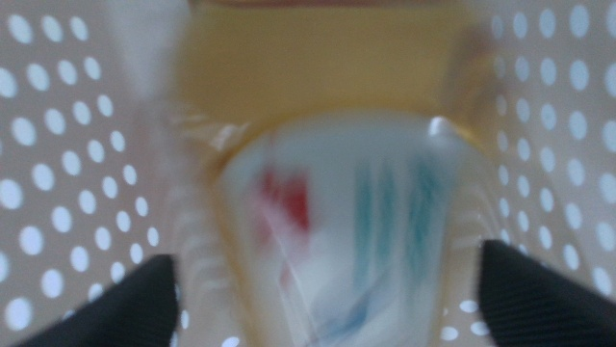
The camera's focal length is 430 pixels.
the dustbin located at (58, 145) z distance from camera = 18.0 centimetres
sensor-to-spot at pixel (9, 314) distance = 15.3 centimetres
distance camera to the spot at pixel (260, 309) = 26.6 centimetres
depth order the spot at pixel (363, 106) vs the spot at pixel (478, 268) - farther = the spot at pixel (363, 106)
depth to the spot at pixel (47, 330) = 7.8 centimetres
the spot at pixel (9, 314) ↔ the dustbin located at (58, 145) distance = 6.7 centimetres
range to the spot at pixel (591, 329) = 7.2 centimetres
